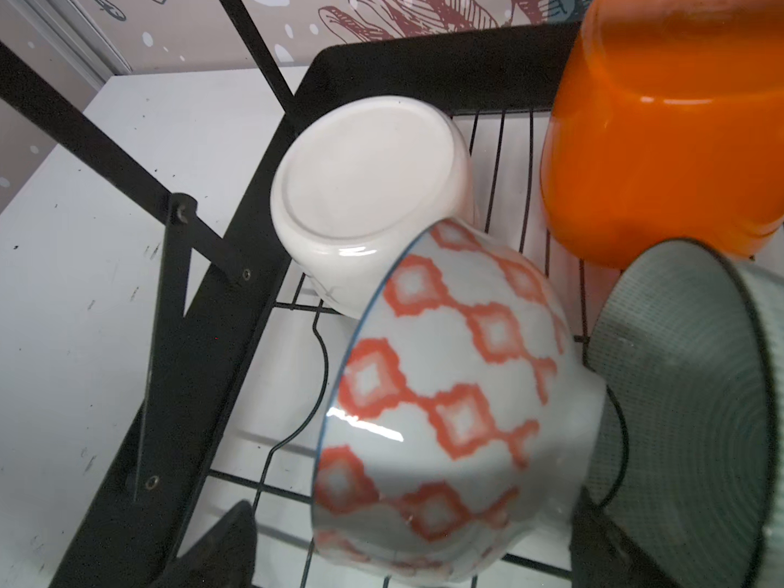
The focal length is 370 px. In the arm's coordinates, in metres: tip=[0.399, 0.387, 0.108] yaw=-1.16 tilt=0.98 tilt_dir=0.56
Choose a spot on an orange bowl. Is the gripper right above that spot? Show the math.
Orange bowl: pixel (687, 116)
Spot straight below the gripper: (410, 518)
Error right in the image ≈ 0.098 m
Error up in the image ≈ 0.111 m
Image right, in the arm's axes = (cos(yaw), sin(yaw)) = (cos(-1.16), sin(-1.16)) = (0.399, -0.917)
Image up, in the arm's axes = (-sin(yaw), cos(yaw)) = (0.917, 0.399)
Move = error right * image right + error up * image up = 0.098 * (0.399, -0.917) + 0.111 * (0.917, 0.399) = (0.141, -0.046) m
Goal = tip + move = (0.399, 0.387) + (0.141, -0.046) = (0.540, 0.341) m
Distance to move = sqrt(0.141^2 + (-0.046)^2) = 0.148 m
Lined up (within 0.02 m)? 0.148 >= 0.02, so no
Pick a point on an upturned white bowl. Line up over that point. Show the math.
Upturned white bowl: pixel (369, 184)
Spot straight below the gripper: (410, 518)
Error right in the image ≈ -0.023 m
Error up in the image ≈ 0.130 m
Image right, in the arm's axes = (cos(yaw), sin(yaw)) = (cos(-1.16), sin(-1.16)) = (0.399, -0.917)
Image up, in the arm's axes = (-sin(yaw), cos(yaw)) = (0.917, 0.399)
Move = error right * image right + error up * image up = -0.023 * (0.399, -0.917) + 0.130 * (0.917, 0.399) = (0.110, 0.073) m
Goal = tip + move = (0.399, 0.387) + (0.110, 0.073) = (0.509, 0.460) m
Distance to move = sqrt(0.110^2 + 0.073^2) = 0.132 m
Lined up to begin with (within 0.02 m)? 0.132 >= 0.02, so no
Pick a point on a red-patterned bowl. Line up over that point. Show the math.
Red-patterned bowl: pixel (448, 395)
Spot straight below the gripper: (410, 518)
Error right in the image ≈ 0.014 m
Error up in the image ≈ 0.022 m
Image right, in the arm's axes = (cos(yaw), sin(yaw)) = (cos(-1.16), sin(-1.16)) = (0.399, -0.917)
Image up, in the arm's axes = (-sin(yaw), cos(yaw)) = (0.917, 0.399)
Move = error right * image right + error up * image up = 0.014 * (0.399, -0.917) + 0.022 * (0.917, 0.399) = (0.026, -0.004) m
Goal = tip + move = (0.399, 0.387) + (0.026, -0.004) = (0.425, 0.383) m
Distance to move = sqrt(0.026^2 + (-0.004)^2) = 0.026 m
Lined up to begin with (within 0.02 m)? 0.026 >= 0.02, so no
